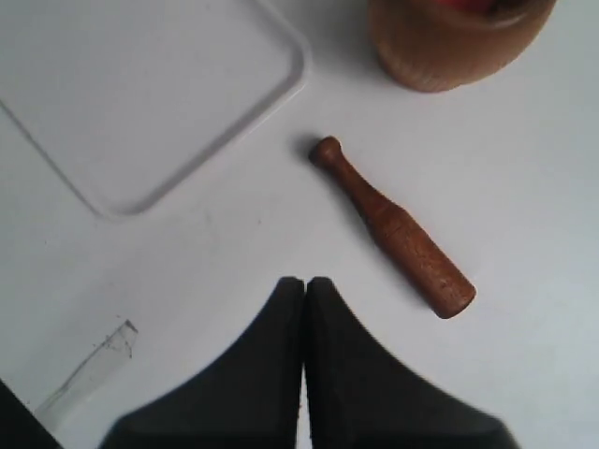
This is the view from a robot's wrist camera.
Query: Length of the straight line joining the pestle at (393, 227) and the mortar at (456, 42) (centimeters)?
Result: About 11.6 centimeters.
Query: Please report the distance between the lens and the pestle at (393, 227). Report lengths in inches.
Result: About 11.7 inches.
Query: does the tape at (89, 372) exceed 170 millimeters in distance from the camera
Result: Yes.
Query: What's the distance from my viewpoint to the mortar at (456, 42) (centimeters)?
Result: About 23.6 centimeters.
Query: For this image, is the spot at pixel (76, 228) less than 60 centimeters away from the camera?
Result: Yes.
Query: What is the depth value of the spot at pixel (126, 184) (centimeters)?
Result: About 33.3 centimeters.
